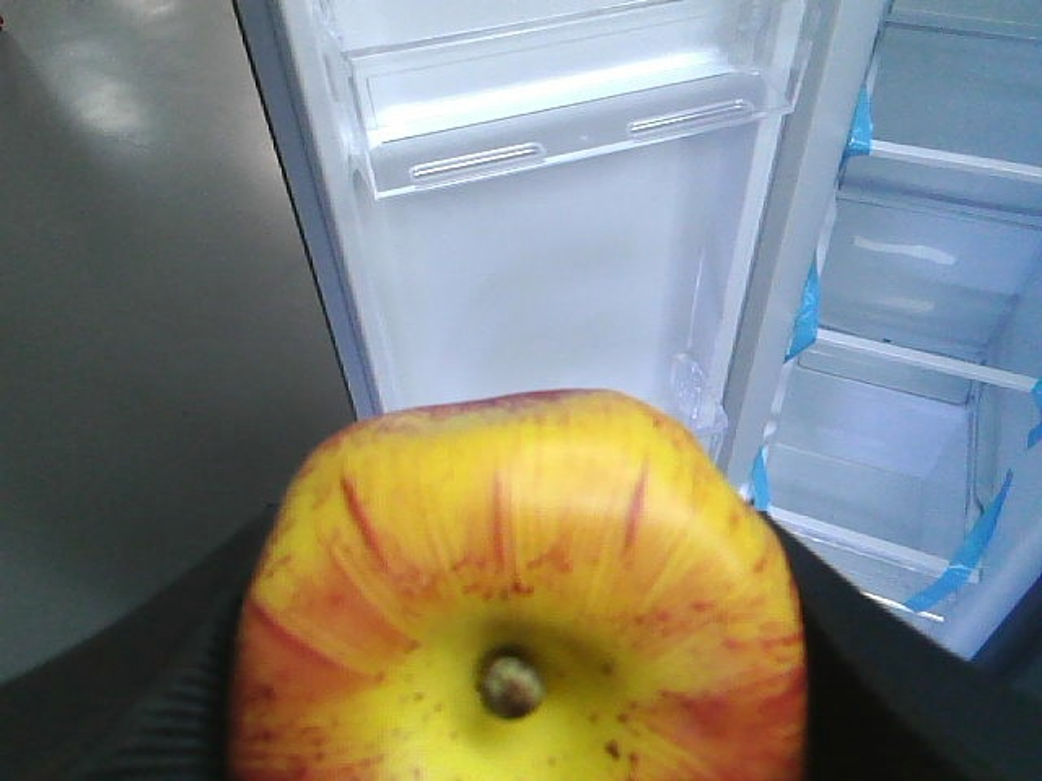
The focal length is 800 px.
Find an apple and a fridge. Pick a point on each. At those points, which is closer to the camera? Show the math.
Apple: pixel (521, 602), depth ≈ 8.4 cm
Fridge: pixel (910, 392), depth ≈ 130.1 cm
Depths: 8.4 < 130.1
Answer: apple
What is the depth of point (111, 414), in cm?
127.1
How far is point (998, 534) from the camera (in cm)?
101.1
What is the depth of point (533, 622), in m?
0.085
